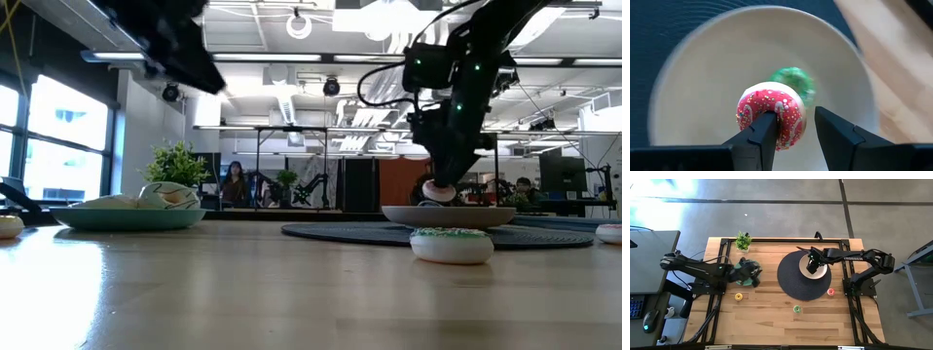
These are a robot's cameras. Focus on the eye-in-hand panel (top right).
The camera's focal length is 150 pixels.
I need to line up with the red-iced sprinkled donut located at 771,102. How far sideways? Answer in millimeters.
Roughly 18mm to the left for the red-iced sprinkled donut located at 771,102.
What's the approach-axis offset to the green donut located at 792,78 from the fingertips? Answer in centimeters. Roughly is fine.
5cm more.
